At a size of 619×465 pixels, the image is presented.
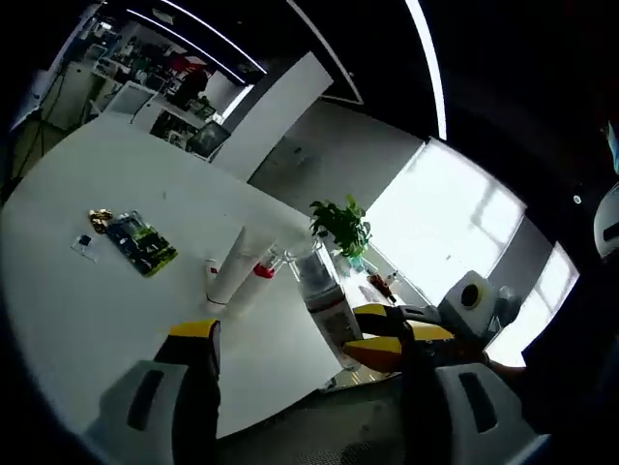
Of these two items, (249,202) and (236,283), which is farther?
(249,202)

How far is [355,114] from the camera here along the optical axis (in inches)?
124.32

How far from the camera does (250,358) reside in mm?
293

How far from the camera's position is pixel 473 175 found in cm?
197.0

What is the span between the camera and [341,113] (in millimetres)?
3305

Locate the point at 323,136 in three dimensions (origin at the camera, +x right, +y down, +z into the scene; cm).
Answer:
(18.1, -171.6, 335.9)

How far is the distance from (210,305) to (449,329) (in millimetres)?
354

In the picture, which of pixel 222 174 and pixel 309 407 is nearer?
pixel 309 407

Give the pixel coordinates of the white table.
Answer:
(87, 310)

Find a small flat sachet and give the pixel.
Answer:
[85, 243]

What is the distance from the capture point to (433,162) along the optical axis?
232.2 centimetres

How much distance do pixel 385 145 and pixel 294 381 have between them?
3.113 m

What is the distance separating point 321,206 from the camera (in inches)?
46.43

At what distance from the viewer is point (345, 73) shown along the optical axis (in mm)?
2343

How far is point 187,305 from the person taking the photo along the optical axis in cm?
28.7

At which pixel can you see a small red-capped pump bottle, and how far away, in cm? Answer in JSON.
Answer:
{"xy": [262, 273], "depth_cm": 32.3}

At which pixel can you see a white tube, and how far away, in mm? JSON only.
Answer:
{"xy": [231, 273], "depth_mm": 291}

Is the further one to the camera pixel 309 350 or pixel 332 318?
pixel 309 350

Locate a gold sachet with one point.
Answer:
(99, 219)

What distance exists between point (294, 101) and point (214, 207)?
2727 millimetres

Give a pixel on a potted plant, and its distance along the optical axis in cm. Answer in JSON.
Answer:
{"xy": [339, 228], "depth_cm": 109.6}

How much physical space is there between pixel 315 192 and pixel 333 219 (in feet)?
6.874

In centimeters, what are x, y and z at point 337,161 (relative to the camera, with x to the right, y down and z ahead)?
(37.5, -112.6, 308.8)
